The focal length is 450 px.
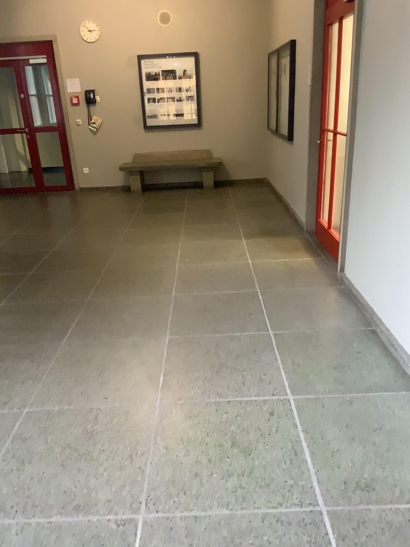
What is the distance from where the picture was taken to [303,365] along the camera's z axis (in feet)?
8.53

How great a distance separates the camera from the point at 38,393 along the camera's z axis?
2.49 metres

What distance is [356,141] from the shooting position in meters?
3.09

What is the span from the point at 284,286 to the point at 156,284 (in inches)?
42.1

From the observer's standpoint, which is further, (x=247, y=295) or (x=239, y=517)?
(x=247, y=295)

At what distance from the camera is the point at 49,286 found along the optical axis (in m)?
3.92

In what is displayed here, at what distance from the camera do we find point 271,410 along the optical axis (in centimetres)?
225

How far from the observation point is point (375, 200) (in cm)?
289

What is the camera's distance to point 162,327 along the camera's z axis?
313 cm

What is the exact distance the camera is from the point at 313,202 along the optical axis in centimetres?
435

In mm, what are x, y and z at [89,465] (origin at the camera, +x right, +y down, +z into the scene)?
(-498, 863, 1973)

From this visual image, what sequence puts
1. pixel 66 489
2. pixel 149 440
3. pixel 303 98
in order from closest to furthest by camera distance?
pixel 66 489
pixel 149 440
pixel 303 98

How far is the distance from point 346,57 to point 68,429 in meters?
2.96

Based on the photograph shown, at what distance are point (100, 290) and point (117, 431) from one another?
1765 millimetres

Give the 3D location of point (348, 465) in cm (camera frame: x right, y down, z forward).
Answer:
(60, 83, 189)

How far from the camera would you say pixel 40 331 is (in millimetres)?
3160

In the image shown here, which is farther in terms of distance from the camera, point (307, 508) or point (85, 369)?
point (85, 369)

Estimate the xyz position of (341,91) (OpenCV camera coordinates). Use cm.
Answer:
(101, -129, 332)

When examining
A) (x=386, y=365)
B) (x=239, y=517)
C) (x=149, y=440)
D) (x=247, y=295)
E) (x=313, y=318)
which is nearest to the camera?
(x=239, y=517)

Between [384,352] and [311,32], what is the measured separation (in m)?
3.23

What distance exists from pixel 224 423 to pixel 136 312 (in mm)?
1391

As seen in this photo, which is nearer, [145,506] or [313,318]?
[145,506]

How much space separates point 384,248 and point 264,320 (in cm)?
92
